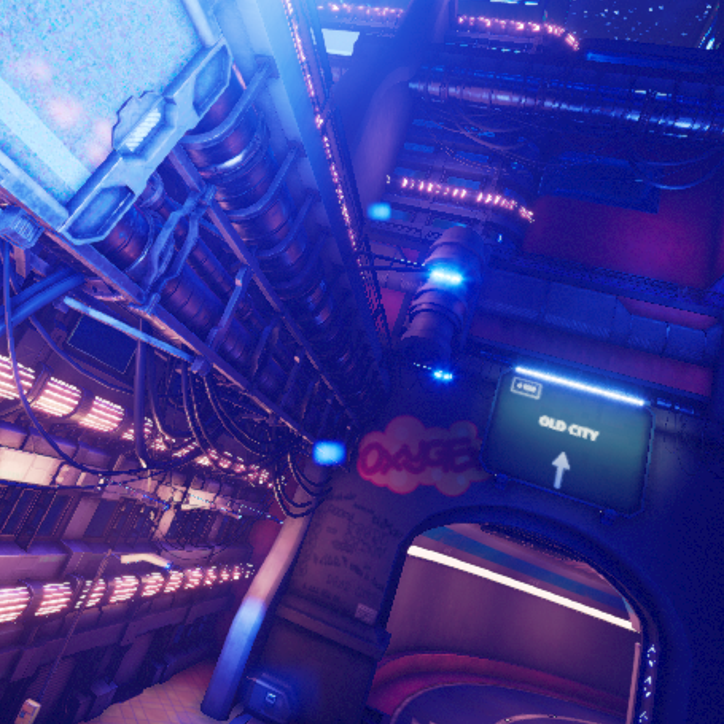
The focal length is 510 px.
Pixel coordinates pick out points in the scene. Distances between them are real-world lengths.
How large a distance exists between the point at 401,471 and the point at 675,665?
14.7m

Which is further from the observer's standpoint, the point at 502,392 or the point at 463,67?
the point at 463,67

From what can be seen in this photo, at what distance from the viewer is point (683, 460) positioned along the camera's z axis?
25.7 metres

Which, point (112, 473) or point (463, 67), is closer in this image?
point (112, 473)

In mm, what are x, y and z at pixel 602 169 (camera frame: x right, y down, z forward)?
(21179, -17137, 43626)

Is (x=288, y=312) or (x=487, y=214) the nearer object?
(x=288, y=312)

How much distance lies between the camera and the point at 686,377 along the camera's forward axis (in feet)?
94.6

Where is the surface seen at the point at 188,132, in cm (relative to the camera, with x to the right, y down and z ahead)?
(-275, -365, 773)

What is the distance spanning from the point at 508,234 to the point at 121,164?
41.3m

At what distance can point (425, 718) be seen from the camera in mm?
31739

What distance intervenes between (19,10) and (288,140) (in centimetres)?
609

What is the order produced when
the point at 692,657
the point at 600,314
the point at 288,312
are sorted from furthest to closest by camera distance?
the point at 600,314, the point at 692,657, the point at 288,312

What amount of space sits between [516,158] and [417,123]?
1020 centimetres

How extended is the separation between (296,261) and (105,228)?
21.7ft

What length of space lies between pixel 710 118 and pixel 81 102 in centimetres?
4624

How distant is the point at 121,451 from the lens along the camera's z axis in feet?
50.8

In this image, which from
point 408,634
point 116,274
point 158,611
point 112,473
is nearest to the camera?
point 116,274

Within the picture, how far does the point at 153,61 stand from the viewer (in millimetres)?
5349

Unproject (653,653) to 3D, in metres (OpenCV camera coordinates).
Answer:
(14.43, 14.25, 26.89)

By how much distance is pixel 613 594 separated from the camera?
2223 inches

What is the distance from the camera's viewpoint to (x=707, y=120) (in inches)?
1463

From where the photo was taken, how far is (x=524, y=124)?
1614 inches

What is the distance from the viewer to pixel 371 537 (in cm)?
2651
